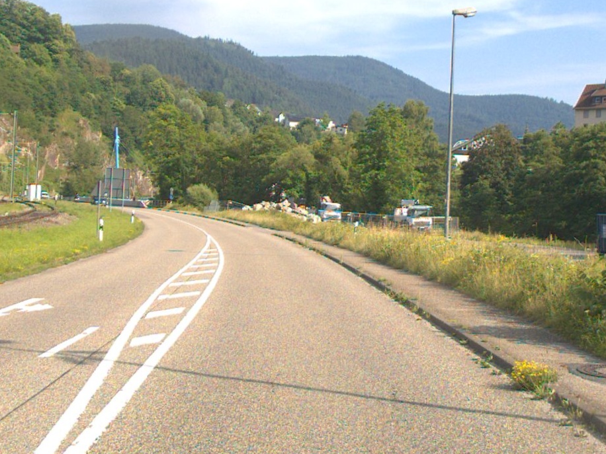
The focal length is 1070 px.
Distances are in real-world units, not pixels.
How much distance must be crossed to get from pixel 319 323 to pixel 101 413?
733 cm

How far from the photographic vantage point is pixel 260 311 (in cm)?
1728

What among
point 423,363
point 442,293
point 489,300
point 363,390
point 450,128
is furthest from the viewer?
point 450,128

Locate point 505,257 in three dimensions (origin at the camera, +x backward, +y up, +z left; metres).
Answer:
(-21.20, -0.57, -4.03)

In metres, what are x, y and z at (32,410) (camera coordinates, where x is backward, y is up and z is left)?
(-8.43, -1.38, 2.12)

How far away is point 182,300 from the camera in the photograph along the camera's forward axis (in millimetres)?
19151

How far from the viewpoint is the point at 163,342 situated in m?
12.8

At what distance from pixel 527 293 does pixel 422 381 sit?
255 inches

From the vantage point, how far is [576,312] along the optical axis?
1347 centimetres

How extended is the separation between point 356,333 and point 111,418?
644 centimetres

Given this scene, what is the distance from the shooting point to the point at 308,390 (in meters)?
9.51

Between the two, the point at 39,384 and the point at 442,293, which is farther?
the point at 442,293

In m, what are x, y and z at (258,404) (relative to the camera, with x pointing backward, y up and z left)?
(-8.77, -1.39, 0.37)

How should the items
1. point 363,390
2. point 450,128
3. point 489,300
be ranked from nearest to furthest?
point 363,390 → point 489,300 → point 450,128

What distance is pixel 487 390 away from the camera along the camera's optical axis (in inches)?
381

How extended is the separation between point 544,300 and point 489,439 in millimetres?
8267

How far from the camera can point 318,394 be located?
30.7ft

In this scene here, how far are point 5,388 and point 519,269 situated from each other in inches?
389

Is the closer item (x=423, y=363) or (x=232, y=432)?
(x=232, y=432)

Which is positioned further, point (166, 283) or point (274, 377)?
point (166, 283)

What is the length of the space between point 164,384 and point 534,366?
337 centimetres

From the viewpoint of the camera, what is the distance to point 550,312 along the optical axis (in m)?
14.9

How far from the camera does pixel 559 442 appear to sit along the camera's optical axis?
7411mm
